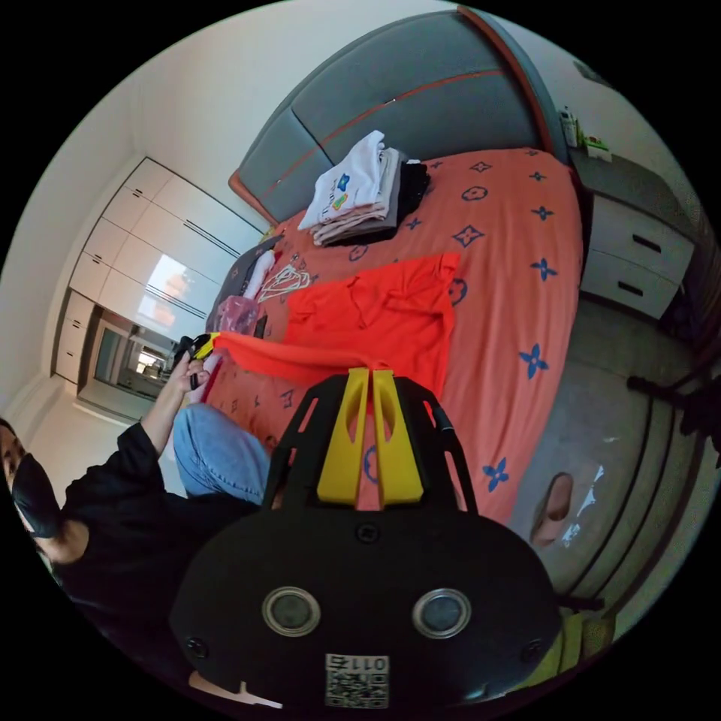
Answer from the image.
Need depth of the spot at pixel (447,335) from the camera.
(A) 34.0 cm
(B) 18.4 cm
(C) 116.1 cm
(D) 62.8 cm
(A)
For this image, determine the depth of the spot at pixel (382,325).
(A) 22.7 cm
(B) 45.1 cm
(B)
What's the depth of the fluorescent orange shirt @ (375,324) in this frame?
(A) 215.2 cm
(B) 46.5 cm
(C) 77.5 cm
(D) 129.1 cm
(B)
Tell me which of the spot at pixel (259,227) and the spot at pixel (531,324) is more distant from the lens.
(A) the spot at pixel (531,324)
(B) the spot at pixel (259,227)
(B)
